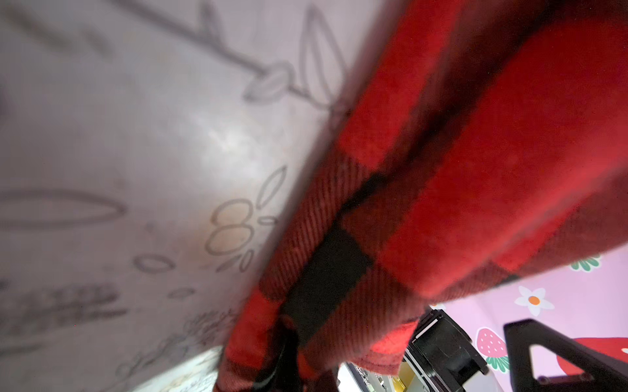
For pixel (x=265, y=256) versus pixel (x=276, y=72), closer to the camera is pixel (x=276, y=72).
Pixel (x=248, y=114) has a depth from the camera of 3 centimeters.
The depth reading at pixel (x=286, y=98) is 3 centimeters.
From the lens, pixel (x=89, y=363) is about 4 centimeters away.
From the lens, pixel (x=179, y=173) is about 3 centimeters away.
